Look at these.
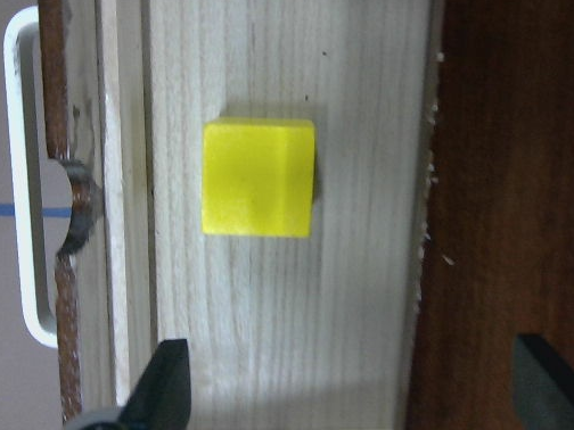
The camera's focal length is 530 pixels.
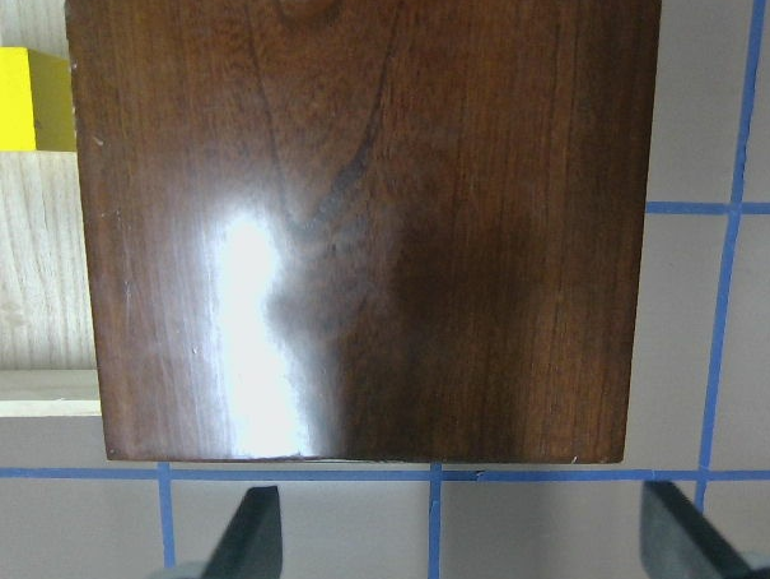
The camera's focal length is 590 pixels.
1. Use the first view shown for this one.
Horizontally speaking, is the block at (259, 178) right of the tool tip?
No
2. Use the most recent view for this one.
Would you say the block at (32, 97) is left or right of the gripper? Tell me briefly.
Should be left.
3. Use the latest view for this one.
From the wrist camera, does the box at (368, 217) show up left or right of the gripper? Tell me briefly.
Left!
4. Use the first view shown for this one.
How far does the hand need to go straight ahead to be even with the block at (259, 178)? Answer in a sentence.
I'd say 0.075 m.
